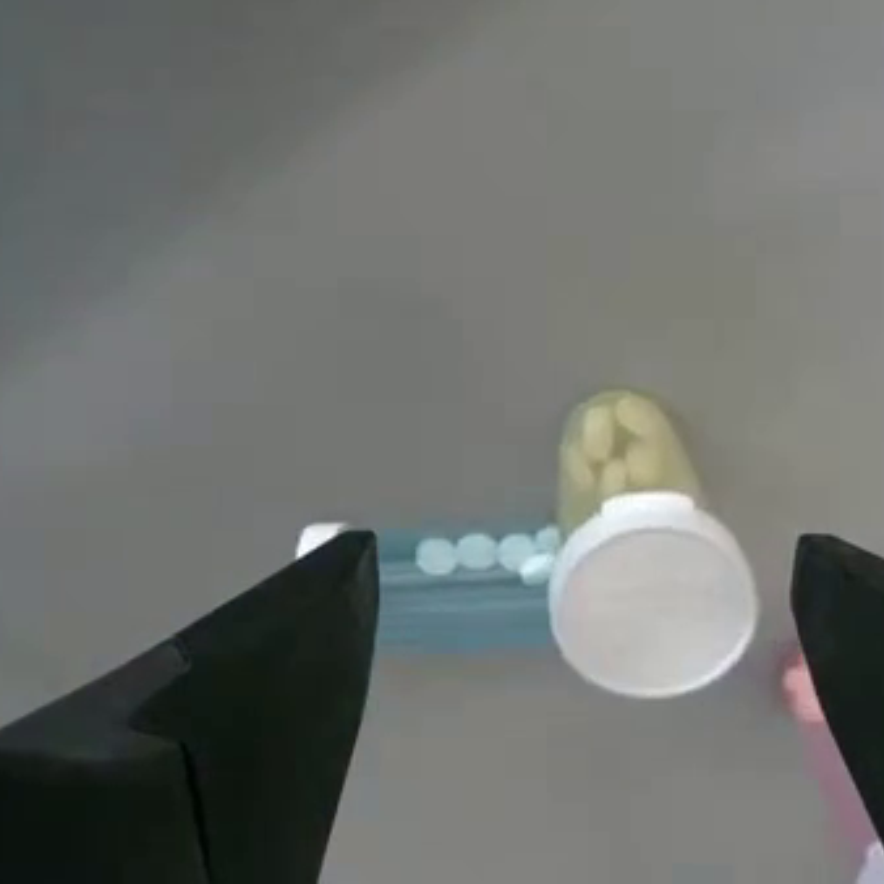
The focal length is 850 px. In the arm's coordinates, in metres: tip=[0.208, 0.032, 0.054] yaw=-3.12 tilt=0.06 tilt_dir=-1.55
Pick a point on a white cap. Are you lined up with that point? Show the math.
White cap: at (652, 581)
Going straight down, the gripper lands at: (588, 558)
Gap right in the picture ≈ 0.009 m
Gap up in the picture ≈ -0.003 m
Picture right, in the arm's axes = (cos(yaw), sin(yaw)) = (cos(-3.12), sin(-3.12)) = (-1.000, -0.022)
Picture up, in the arm's axes = (-sin(yaw), cos(yaw)) = (0.022, -1.000)
Move = gap right · picture right + gap up · picture up = 0.009 · (-1.000, -0.022) + (-0.003) · (0.022, -1.000) = (-0.009, 0.003) m
Target = tip + move = (0.208, 0.032) + (-0.009, 0.003) = (0.199, 0.035) m
Length of the move = √((-0.009)² + 0.003²) = 0.009 m
Lined up (within 0.02 m)? 0.009 < 0.02, so yes
